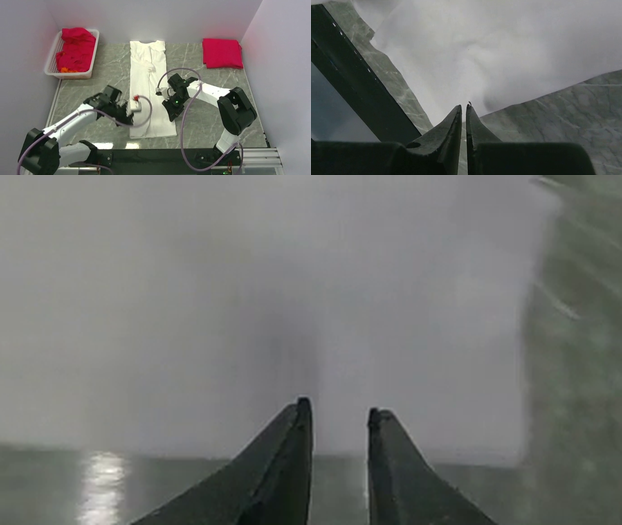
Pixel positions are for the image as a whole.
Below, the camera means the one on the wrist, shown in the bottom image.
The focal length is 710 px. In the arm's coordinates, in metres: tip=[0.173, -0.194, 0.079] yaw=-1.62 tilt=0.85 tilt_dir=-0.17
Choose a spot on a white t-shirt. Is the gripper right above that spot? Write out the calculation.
White t-shirt: at (153, 264)
Spot straight below the gripper: (318, 389)
Error right in the image ≈ -0.049 m
Error up in the image ≈ 0.038 m
Image right, in the arm's axes = (cos(yaw), sin(yaw)) = (cos(-1.62), sin(-1.62)) = (-0.049, -0.999)
Image up, in the arm's axes = (-sin(yaw), cos(yaw)) = (0.999, -0.049)
Move = error right · image right + error up · image up = -0.049 · (-0.049, -0.999) + 0.038 · (0.999, -0.049) = (0.040, 0.047) m
Goal = tip + move = (0.173, -0.194) + (0.040, 0.047) = (0.213, -0.147) m
Distance to move = √(0.040² + 0.047²) = 0.062 m
Lined up (within 0.02 m)? 0.062 ≥ 0.02, so no
